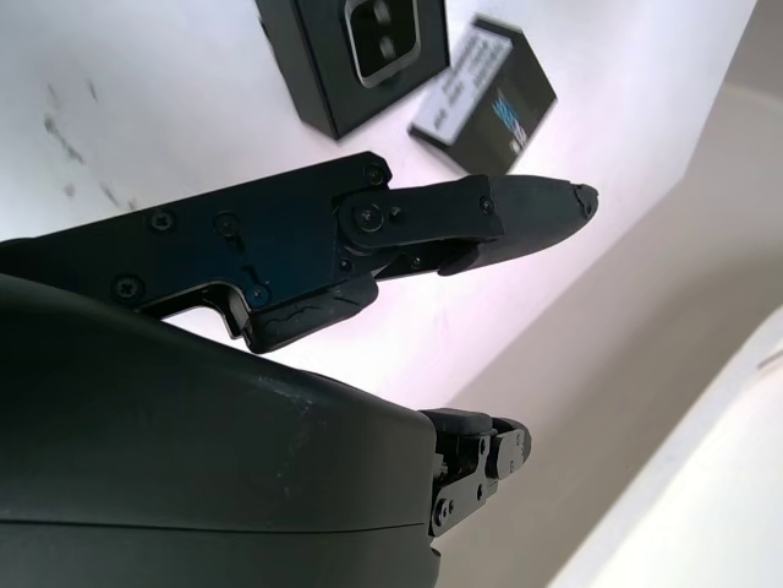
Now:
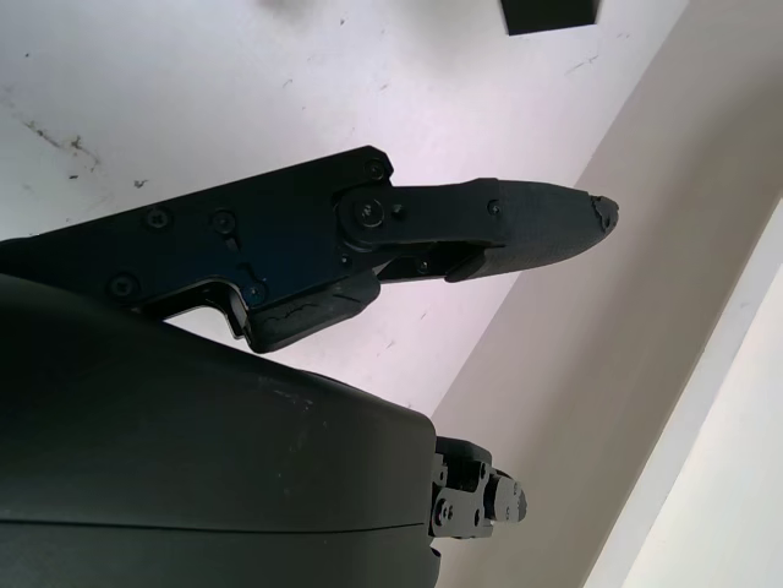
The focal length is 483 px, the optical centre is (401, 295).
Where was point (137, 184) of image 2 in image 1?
hidden
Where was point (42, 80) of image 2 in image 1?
[127, 156]
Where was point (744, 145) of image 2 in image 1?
[722, 327]
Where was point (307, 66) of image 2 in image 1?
hidden
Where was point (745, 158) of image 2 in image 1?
[721, 339]
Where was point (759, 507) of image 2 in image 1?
out of view
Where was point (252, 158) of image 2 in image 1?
hidden
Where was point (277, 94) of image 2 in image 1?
hidden
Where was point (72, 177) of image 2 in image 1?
hidden
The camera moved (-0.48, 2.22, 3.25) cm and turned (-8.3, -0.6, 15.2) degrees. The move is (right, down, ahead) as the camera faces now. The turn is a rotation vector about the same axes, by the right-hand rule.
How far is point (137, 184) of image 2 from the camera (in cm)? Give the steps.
Same point in image 1: hidden, so can't triangulate
Estimated depth: about 22.4 cm
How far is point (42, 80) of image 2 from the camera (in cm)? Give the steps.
Same point in image 1: (127, 156)
Lens distortion: small
With the camera's turn undone = (127, 156) rotated by (8.3, 0.6, -15.2) degrees = (85, 159)
Disparity in y = 159 - 80 = 79 px
Pixels from centre = 159 - 295 = -136 px
Depth = (focal length * move down - pixels from centre * move ahead) / disparity = (483 * 2.22 - (-136) * 3.25) / 79 = (1072.26 - (-442)) / 79 = 1514.26 / 79 = 19.2 cm
